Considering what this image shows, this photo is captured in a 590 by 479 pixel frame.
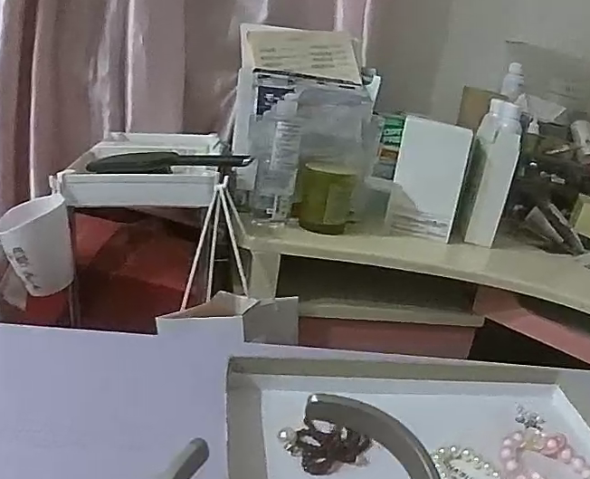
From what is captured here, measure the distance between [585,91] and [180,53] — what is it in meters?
0.87

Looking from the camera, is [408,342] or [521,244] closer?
[408,342]

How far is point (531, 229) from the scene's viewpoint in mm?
988

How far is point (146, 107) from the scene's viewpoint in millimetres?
1002

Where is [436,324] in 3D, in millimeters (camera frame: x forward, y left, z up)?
(850, -223, -130)

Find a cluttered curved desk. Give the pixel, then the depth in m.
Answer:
[534, 276], 0.815 m

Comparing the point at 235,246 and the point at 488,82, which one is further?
the point at 488,82

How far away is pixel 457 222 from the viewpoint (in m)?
0.93

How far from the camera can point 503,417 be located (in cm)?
41.5

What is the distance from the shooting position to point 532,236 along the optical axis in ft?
3.21

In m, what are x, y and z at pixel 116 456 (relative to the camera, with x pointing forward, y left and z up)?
(0.324, 0.117, -0.135)

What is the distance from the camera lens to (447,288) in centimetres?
89.8

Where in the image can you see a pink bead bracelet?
(556, 475)

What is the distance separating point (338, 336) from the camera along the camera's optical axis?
834 mm

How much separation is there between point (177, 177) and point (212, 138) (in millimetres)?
314

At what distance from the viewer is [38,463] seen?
0.31 meters

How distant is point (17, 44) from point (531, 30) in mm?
1047

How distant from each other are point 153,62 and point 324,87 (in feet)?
1.11

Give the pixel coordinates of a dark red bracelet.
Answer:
(330, 448)

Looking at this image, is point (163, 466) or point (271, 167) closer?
point (163, 466)
